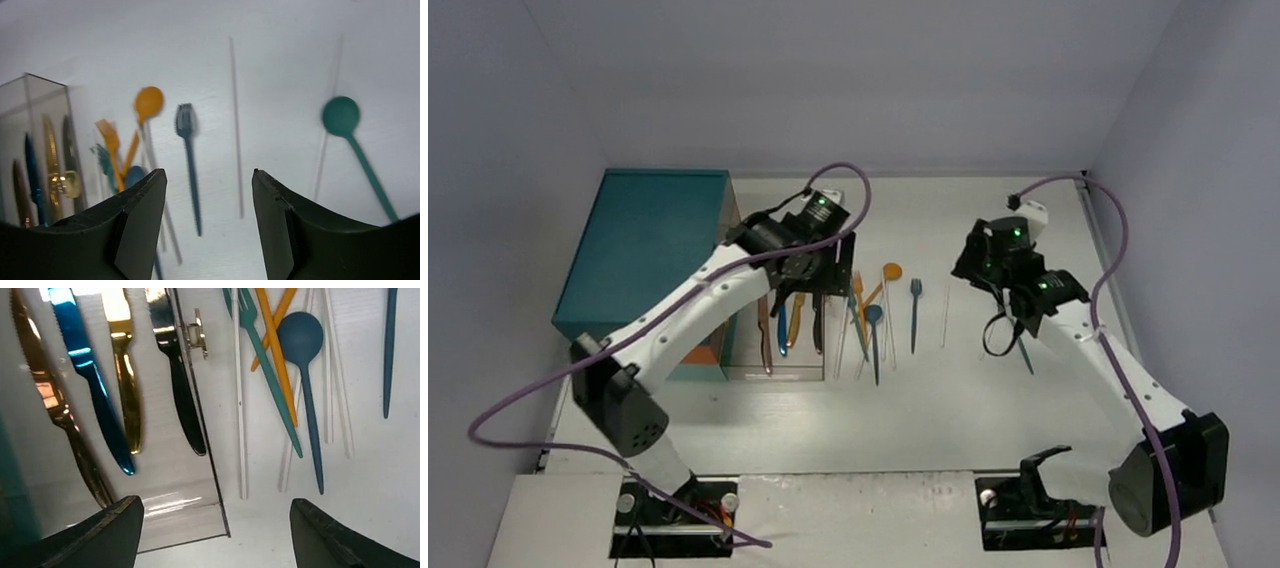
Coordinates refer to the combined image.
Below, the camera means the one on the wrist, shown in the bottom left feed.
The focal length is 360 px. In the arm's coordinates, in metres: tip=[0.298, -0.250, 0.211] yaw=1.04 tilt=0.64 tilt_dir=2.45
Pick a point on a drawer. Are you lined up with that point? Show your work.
Drawer: at (174, 499)
Going straight down, the gripper lands at: (200, 430)
Gap right in the picture ≈ -0.026 m
Gap up in the picture ≈ -0.070 m
Picture right, in the arm's axes = (cos(yaw), sin(yaw)) = (cos(1.04), sin(1.04)) = (0.506, 0.862)
Picture up, in the arm's axes = (-sin(yaw), cos(yaw)) = (-0.862, 0.506)
Move = gap right * picture right + gap up * picture up = -0.026 * (0.506, 0.862) + (-0.070) * (-0.862, 0.506) = (0.047, -0.058) m
Target = tip + move = (0.298, -0.250) + (0.047, -0.058) = (0.345, -0.308) m
Distance to move = sqrt(0.047^2 + (-0.058)^2) = 0.075 m
Lined up (within 0.02 m)? 0.075 >= 0.02, so no
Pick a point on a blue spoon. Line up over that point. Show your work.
Blue spoon: at (301, 336)
Going straight down, the gripper lands at: (200, 430)
Gap right in the picture ≈ 0.088 m
Gap up in the picture ≈ 0.084 m
Picture right, in the arm's axes = (cos(yaw), sin(yaw)) = (cos(1.04), sin(1.04)) = (0.506, 0.862)
Picture up, in the arm's axes = (-sin(yaw), cos(yaw)) = (-0.862, 0.506)
Move = gap right * picture right + gap up * picture up = 0.088 * (0.506, 0.862) + 0.084 * (-0.862, 0.506) = (-0.028, 0.118) m
Target = tip + move = (0.298, -0.250) + (-0.028, 0.118) = (0.270, -0.132) m
Distance to move = sqrt((-0.028)^2 + 0.118^2) = 0.121 m
Lined up before the move (within 0.02 m)? 0.121 >= 0.02, so no
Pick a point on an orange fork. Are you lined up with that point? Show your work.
Orange fork: at (264, 314)
Going straight down, the gripper lands at: (200, 430)
Gap right in the picture ≈ 0.057 m
Gap up in the picture ≈ 0.103 m
Picture right, in the arm's axes = (cos(yaw), sin(yaw)) = (cos(1.04), sin(1.04)) = (0.506, 0.862)
Picture up, in the arm's axes = (-sin(yaw), cos(yaw)) = (-0.862, 0.506)
Move = gap right * picture right + gap up * picture up = 0.057 * (0.506, 0.862) + 0.103 * (-0.862, 0.506) = (-0.060, 0.101) m
Target = tip + move = (0.298, -0.250) + (-0.060, 0.101) = (0.238, -0.149) m
Distance to move = sqrt((-0.060)^2 + 0.101^2) = 0.117 m
Lined up (within 0.02 m)? 0.117 >= 0.02, so no
